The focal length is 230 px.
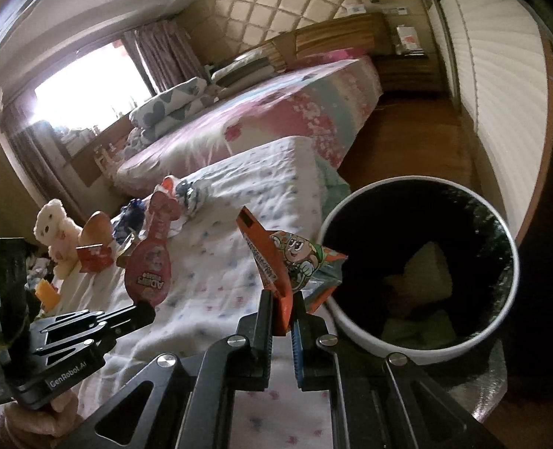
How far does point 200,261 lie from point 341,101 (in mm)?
1040

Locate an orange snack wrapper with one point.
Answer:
[285, 265]

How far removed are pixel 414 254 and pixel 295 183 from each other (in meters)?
0.181

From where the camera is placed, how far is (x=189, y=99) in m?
1.568

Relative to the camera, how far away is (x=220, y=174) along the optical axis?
38.9 centimetres

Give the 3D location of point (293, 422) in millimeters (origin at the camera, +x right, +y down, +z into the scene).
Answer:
(10, 114, 95)

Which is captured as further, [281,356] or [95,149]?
[95,149]

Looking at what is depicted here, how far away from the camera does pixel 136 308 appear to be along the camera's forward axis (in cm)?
14.7

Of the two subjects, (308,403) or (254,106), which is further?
(254,106)

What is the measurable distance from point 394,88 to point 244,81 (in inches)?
54.89

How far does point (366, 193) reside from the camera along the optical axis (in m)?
0.240

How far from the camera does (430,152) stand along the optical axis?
1022mm

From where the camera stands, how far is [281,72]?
6.143 feet

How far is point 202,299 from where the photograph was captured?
19.2 centimetres

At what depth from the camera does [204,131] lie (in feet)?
2.528

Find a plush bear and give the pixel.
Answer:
(57, 232)

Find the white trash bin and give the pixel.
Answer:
[418, 348]

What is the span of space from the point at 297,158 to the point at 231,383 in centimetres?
31.3

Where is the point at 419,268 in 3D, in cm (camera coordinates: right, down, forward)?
(17.7, 5.2, 24.0)
